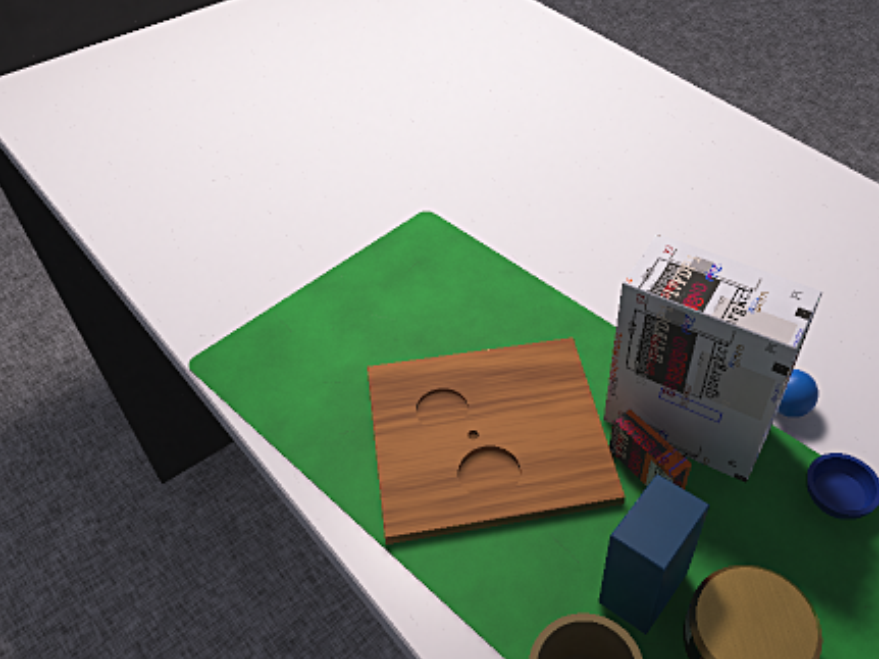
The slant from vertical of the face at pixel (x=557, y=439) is 90 degrees.
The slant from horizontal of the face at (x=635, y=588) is 90 degrees.
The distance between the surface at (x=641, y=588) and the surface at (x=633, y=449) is 13.0cm.
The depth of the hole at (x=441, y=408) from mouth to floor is 0.4cm.
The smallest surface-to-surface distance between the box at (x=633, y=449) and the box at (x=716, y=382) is 0.8cm.
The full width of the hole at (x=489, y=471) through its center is 4.8cm.
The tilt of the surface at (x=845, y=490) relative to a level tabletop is 0 degrees.
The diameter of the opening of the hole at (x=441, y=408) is 4.3cm.
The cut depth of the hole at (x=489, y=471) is 0.7cm.
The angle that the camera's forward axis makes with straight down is 43 degrees.
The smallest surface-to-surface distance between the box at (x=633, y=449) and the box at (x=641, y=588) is 4.0cm.
